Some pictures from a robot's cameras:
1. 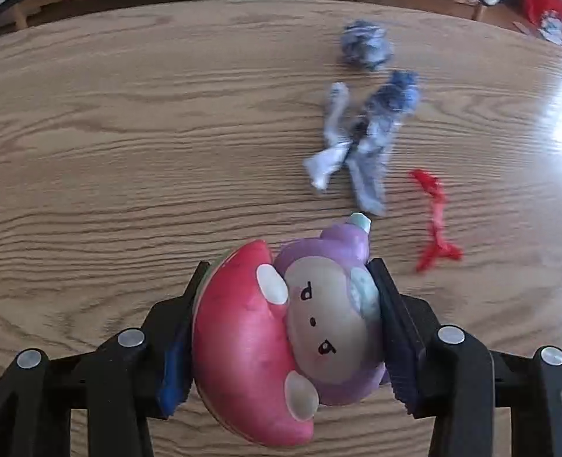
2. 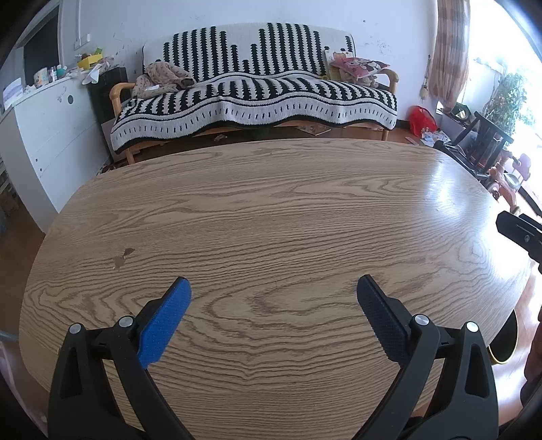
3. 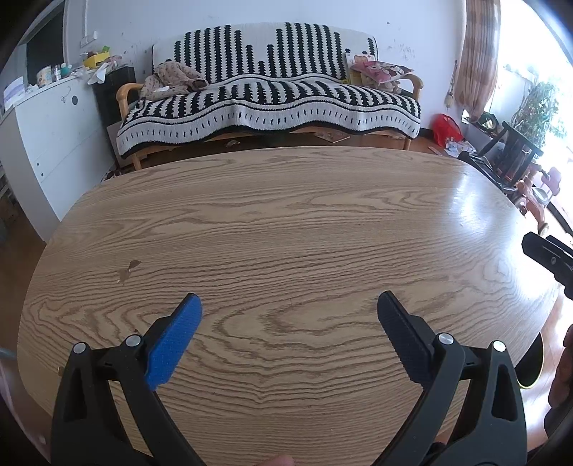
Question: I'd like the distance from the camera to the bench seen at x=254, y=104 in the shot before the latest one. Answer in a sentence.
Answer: The bench seen at x=254, y=104 in the shot before the latest one appears at a camera distance of 89.0cm.

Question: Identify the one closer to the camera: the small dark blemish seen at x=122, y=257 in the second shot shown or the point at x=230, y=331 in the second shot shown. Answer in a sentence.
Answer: Checking the small dark blemish seen at x=122, y=257 in the second shot shown against the point at x=230, y=331 in the second shot shown, the one with less depth is the point at x=230, y=331 in the second shot shown.

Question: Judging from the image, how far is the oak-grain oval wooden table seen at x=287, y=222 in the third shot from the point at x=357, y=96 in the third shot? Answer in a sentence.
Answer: The Euclidean distance from the oak-grain oval wooden table seen at x=287, y=222 in the third shot to the point at x=357, y=96 in the third shot measures 97.9cm.

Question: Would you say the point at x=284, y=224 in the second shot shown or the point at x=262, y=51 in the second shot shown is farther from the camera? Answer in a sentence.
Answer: Given the point at x=284, y=224 in the second shot shown and the point at x=262, y=51 in the second shot shown, the farther one from the lens is the point at x=262, y=51 in the second shot shown.

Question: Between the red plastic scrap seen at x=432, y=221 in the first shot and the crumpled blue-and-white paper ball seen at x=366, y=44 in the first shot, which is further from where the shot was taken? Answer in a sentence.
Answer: Comparing the red plastic scrap seen at x=432, y=221 in the first shot and the crumpled blue-and-white paper ball seen at x=366, y=44 in the first shot, the more distant object is the crumpled blue-and-white paper ball.

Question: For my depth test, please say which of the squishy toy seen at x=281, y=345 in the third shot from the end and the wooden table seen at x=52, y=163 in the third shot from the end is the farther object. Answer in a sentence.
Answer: Depth comparison of the squishy toy seen at x=281, y=345 in the third shot from the end and the wooden table seen at x=52, y=163 in the third shot from the end: the farther is the wooden table.

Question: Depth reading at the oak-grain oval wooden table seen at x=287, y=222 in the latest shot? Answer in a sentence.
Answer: From the lens, the oak-grain oval wooden table seen at x=287, y=222 in the latest shot is about 30.4cm away.

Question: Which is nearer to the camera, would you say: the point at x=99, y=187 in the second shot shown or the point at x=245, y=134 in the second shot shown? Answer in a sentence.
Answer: Weighing the point at x=99, y=187 in the second shot shown against the point at x=245, y=134 in the second shot shown for camera distance, the nearer is the point at x=99, y=187 in the second shot shown.

